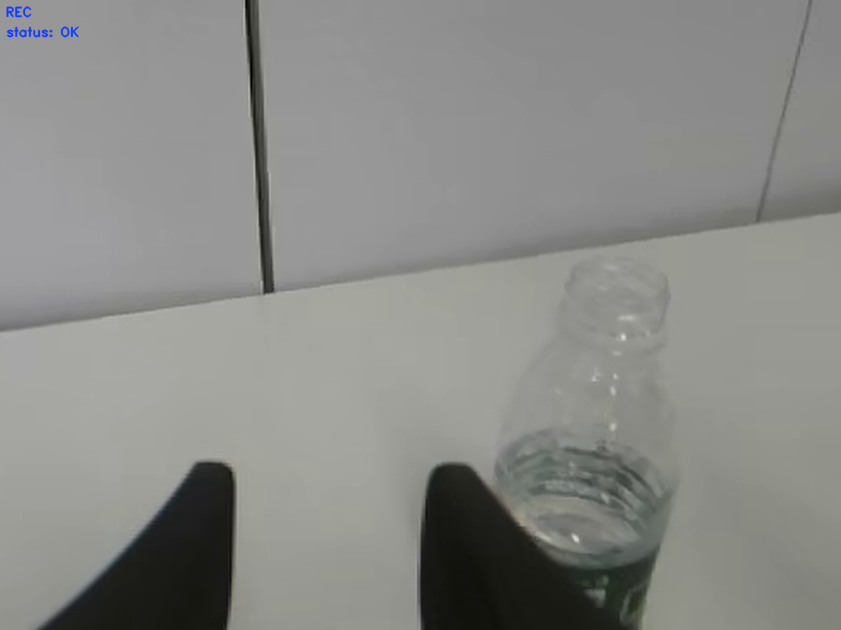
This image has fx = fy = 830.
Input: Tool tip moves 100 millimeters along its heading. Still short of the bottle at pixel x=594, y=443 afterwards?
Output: yep
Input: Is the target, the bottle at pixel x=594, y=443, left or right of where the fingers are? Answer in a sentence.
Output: To center on the bottle at pixel x=594, y=443, the arm must translate right.
